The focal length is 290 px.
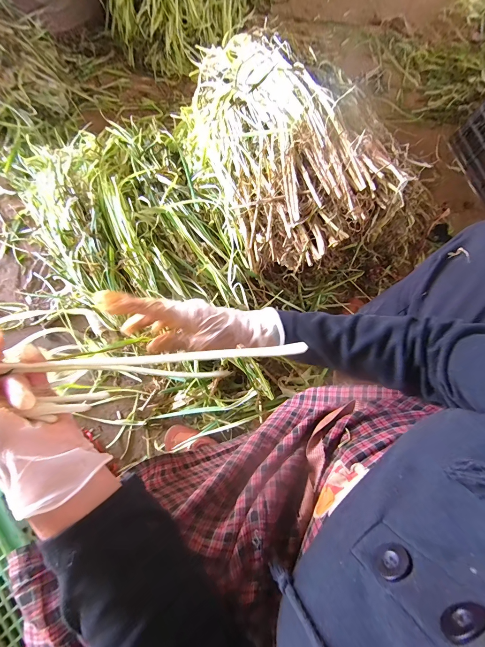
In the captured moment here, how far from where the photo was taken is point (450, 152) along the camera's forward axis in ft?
3.432

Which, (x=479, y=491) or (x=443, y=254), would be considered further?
(x=443, y=254)

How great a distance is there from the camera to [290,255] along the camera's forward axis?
65.3 cm

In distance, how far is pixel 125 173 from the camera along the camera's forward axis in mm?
874

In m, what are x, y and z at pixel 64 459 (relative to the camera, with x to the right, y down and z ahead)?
(-0.132, 0.100, 0.212)

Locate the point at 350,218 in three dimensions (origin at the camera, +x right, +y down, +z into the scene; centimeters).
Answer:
(21.1, -20.5, 56.0)

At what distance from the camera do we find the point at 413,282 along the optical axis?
1.552 feet

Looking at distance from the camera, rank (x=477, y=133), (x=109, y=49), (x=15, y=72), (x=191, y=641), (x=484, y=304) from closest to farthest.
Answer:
(x=191, y=641) → (x=484, y=304) → (x=15, y=72) → (x=477, y=133) → (x=109, y=49)

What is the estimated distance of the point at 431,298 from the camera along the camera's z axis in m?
0.426

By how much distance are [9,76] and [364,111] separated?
1.056m

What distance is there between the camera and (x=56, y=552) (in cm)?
20.6

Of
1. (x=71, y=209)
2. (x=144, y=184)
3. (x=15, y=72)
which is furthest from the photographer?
(x=15, y=72)

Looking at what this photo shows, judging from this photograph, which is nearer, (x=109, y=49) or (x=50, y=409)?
(x=50, y=409)

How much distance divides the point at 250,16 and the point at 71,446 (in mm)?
1774

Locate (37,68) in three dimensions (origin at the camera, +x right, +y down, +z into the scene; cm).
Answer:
(-65.7, -81.7, 92.1)

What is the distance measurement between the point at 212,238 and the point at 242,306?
187 mm

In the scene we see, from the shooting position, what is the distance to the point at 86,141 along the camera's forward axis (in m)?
0.810

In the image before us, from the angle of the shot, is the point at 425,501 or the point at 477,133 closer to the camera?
the point at 425,501

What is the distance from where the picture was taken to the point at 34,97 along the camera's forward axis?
918mm

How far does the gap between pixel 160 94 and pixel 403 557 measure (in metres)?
1.367

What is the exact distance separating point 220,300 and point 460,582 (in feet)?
1.859

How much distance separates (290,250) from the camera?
2.125ft

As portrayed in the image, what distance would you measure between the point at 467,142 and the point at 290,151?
0.889 metres
